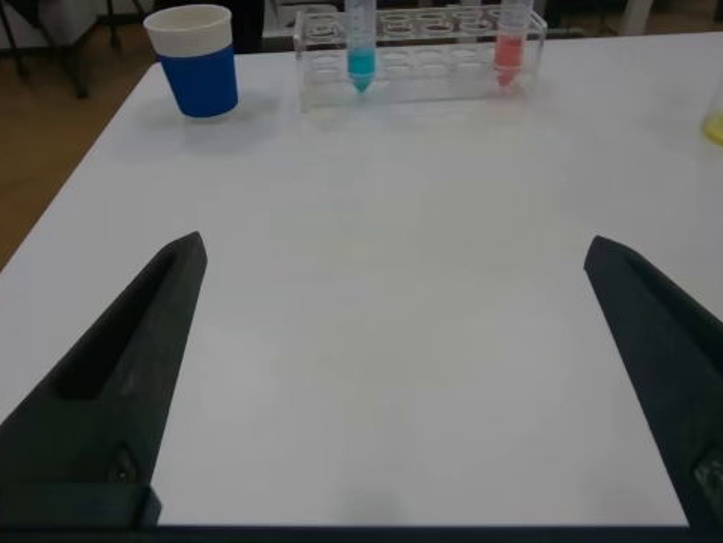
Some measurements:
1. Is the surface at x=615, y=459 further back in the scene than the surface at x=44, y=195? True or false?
false
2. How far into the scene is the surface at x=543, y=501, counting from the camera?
21.8 cm
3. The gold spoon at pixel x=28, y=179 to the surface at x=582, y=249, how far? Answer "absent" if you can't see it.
absent
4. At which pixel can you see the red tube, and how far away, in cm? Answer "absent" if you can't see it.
x=514, y=42, 46.5 cm
